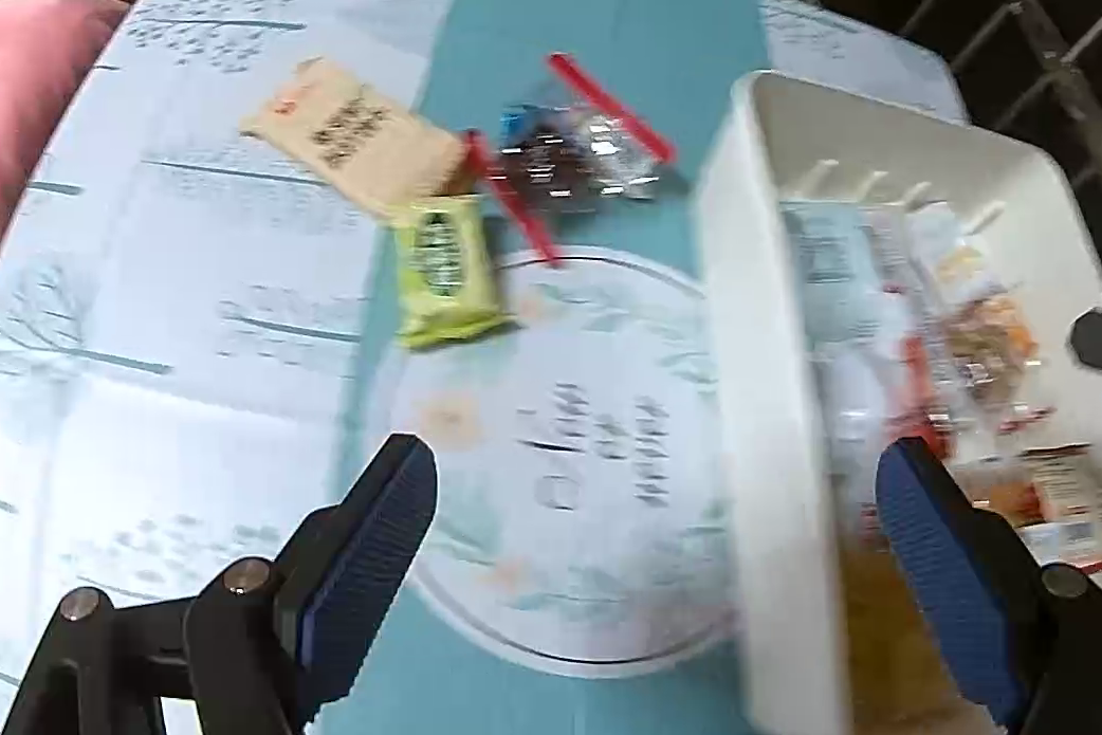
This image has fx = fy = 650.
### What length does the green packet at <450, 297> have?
66 millimeters.

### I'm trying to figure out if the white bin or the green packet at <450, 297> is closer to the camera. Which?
The green packet.

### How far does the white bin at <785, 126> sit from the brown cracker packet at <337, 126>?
241 millimeters.

